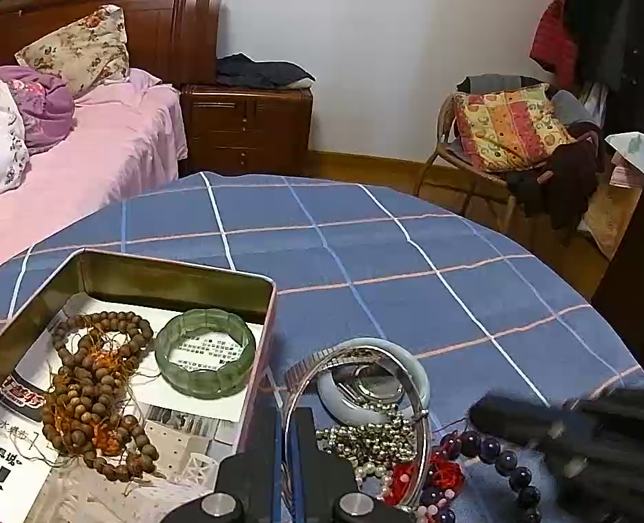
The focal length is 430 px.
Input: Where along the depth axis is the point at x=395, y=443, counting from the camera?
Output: 0.22 m
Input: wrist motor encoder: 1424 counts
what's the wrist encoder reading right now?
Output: The wrist motor encoder reads 1424 counts.
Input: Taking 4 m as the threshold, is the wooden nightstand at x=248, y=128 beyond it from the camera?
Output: no
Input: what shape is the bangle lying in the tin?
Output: round ring
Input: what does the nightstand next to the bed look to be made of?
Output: It looks like it's made of wood.
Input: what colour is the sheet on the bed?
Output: The bed sheet is pink.
